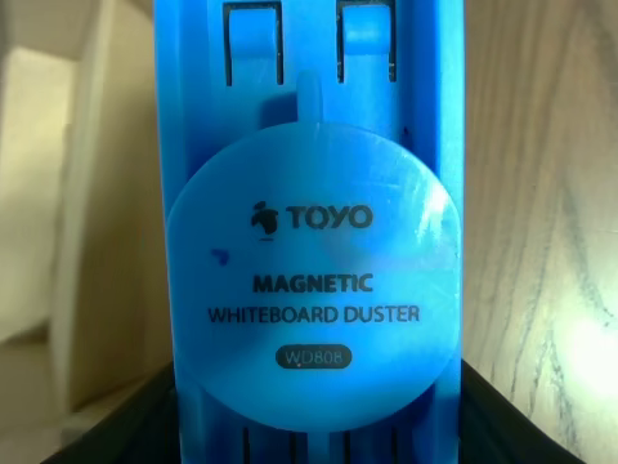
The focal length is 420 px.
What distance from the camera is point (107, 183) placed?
0.19 m

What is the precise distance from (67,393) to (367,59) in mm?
183

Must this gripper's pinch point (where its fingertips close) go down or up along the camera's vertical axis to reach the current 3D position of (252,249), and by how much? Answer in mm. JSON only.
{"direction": "up", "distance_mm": 31}

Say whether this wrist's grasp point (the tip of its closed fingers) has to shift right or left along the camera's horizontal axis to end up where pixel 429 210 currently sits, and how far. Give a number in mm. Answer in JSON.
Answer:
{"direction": "right", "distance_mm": 20}

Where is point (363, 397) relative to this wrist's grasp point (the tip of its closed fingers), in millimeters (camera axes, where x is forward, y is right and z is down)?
(-25, 9, -6)

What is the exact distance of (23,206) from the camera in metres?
0.28

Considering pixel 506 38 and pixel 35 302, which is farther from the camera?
pixel 35 302

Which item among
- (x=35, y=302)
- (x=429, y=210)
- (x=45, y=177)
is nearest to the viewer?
(x=429, y=210)

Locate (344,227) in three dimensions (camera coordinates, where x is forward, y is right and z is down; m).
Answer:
(0.068, 0.006, -0.001)

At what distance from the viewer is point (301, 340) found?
0.228 feet

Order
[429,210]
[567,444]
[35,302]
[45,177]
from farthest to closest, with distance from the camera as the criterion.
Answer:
1. [35,302]
2. [45,177]
3. [567,444]
4. [429,210]

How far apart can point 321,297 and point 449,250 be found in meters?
0.02

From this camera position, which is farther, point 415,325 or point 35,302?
point 35,302

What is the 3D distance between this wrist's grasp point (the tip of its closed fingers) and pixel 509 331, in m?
0.17

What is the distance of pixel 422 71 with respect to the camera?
0.07 meters

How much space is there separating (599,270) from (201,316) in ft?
0.73

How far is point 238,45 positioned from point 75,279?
14.3 cm

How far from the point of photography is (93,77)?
0.18m

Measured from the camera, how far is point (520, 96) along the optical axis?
9.08 inches

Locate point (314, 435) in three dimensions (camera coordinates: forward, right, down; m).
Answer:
(0.075, 0.001, 0.036)

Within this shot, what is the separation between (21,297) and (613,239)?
0.39 meters

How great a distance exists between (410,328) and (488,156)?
19.3cm

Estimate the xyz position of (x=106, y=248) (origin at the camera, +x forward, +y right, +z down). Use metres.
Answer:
(0.190, -0.092, 0.007)

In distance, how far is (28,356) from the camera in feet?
1.00

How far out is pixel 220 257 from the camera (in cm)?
7.0

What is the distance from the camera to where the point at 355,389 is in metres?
0.07
